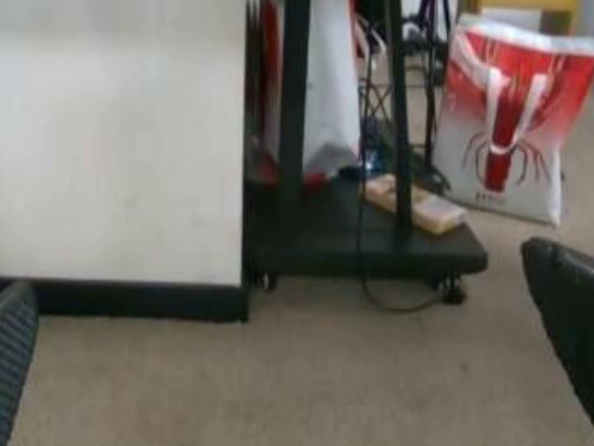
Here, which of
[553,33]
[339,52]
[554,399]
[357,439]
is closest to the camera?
[357,439]

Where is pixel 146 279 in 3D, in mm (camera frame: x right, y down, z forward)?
(-238, 68, 913)

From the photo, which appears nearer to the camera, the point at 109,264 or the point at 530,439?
the point at 530,439

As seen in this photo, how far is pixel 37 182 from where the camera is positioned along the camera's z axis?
0.846 m

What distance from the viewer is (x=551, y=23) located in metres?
2.247

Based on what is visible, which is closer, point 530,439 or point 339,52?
point 530,439

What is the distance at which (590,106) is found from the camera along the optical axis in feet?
7.644

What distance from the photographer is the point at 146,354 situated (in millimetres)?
851

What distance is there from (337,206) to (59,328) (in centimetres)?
53.0

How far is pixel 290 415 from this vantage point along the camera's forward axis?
78.4 centimetres

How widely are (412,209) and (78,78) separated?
590 mm

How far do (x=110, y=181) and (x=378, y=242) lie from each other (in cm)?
45.8

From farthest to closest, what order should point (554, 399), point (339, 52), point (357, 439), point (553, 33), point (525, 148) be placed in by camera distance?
point (553, 33), point (525, 148), point (339, 52), point (554, 399), point (357, 439)

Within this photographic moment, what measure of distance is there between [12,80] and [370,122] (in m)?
0.936

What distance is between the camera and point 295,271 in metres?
1.008

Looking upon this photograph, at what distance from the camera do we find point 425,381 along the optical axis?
87.3cm

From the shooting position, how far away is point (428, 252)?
1.022m

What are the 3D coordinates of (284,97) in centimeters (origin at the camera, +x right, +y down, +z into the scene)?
(-2.0, -15.4, 97.0)

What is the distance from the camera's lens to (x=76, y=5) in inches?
30.66

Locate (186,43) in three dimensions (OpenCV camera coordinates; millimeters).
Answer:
(-154, -187, 812)

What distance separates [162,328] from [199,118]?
0.842 ft

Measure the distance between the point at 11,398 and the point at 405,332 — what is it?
0.903 m
